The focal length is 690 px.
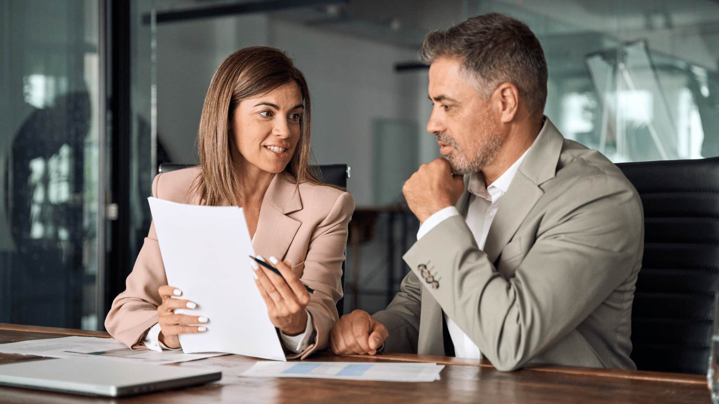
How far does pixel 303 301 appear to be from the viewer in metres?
1.15

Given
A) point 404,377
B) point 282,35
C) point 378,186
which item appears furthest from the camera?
point 378,186

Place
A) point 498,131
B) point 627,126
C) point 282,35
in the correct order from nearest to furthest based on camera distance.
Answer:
point 498,131 < point 627,126 < point 282,35

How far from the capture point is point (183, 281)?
1.18 meters

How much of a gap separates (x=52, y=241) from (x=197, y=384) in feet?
8.61

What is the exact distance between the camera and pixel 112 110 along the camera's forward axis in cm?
345

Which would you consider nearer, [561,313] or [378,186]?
[561,313]

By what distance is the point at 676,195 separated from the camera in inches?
60.9

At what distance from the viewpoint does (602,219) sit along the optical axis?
1.20 metres

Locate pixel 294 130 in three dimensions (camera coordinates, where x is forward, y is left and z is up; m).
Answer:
(1.70, 0.16, 0.18)

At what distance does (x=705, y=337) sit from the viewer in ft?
4.85

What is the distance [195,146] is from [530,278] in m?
1.06

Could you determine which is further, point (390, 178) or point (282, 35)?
point (390, 178)

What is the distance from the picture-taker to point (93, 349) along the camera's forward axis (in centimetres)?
128

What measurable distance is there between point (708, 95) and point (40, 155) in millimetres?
3306

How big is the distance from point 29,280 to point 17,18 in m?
1.20

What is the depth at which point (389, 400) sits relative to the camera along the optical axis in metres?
0.88

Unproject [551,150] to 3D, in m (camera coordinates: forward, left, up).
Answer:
(1.35, -0.37, 0.10)

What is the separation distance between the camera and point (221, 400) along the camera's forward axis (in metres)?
0.88

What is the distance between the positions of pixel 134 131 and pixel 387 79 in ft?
21.5

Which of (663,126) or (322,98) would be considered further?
(322,98)

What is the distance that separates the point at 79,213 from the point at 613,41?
295 cm

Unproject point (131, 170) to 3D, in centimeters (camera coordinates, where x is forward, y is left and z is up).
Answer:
(351, 115, 16)
